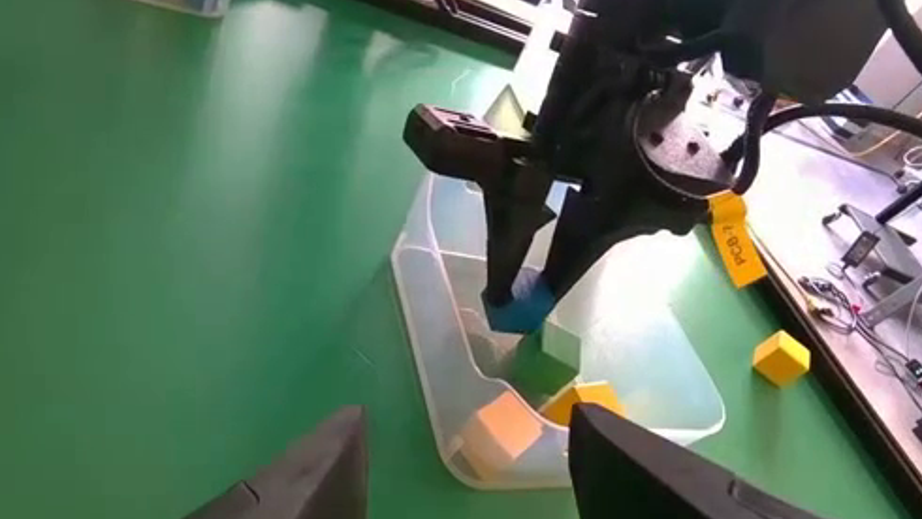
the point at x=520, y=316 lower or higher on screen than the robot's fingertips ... higher
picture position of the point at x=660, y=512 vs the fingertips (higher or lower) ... lower
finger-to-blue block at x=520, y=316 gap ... 9.9 inches
